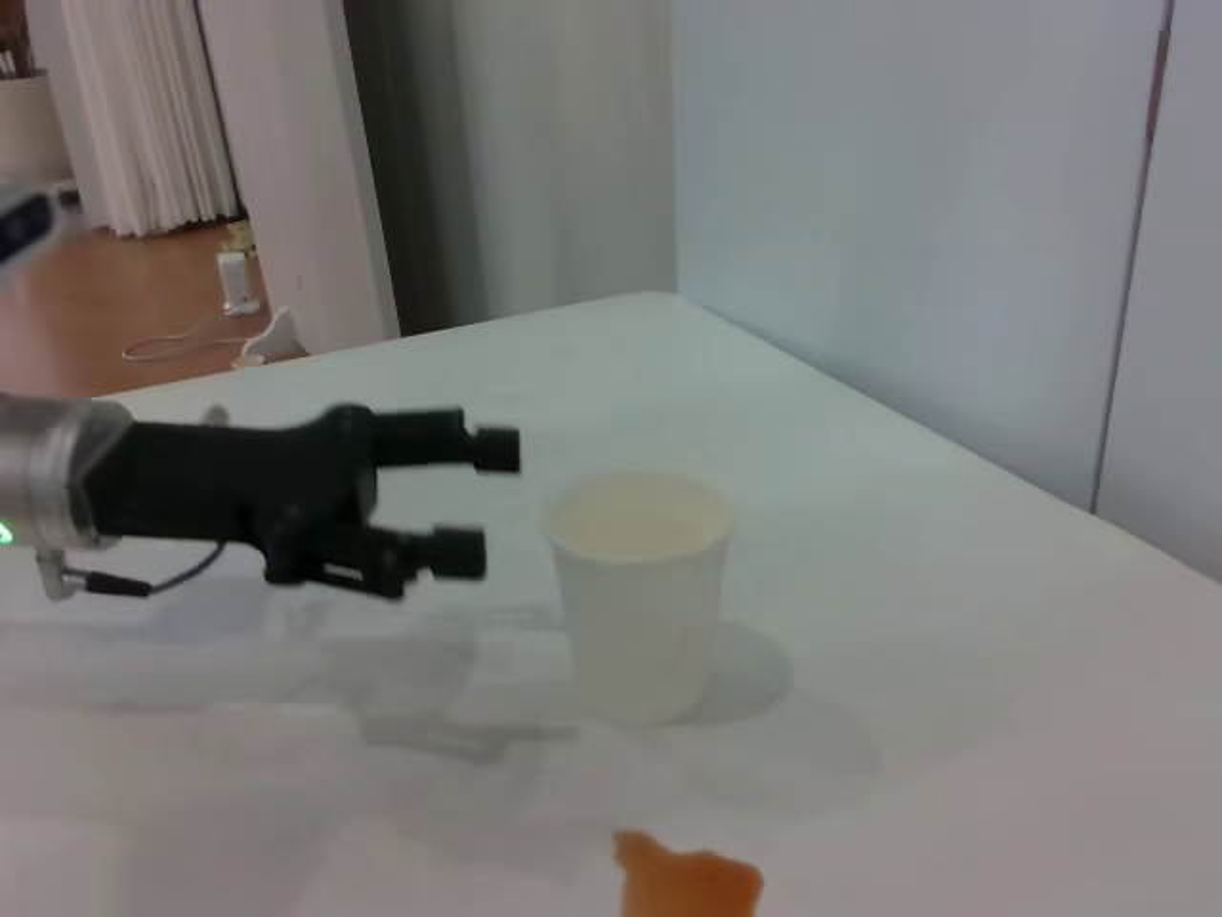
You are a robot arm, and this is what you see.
narrower than 4 inches, the cup? Reply YES or NO.
Answer:
YES
Check the length of the cup.
Answer:
approx. 3.9 inches
What's the distance from my viewpoint to the stains?
Answer:
approx. 14.9 inches
At what distance from the camera does the cup appear?
Answer:
approx. 16.3 inches
